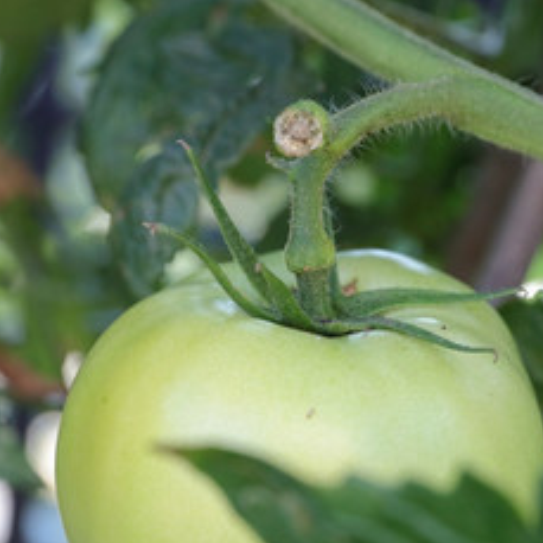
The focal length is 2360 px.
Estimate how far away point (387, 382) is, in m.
0.381
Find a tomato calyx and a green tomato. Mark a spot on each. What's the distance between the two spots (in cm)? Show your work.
Tomato calyx: pixel (311, 285), depth ≈ 39.6 cm
Green tomato: pixel (290, 427), depth ≈ 37.2 cm
Difference across the image ≈ 2.4 cm
Depth difference = 39.6 − 37.2 = 2.4 cm
Total distance = √(difference across the image² + depth difference²) = √(2.4² + 2.4²) = 3.4 cm
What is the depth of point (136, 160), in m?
0.503
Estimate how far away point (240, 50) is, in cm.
51.5
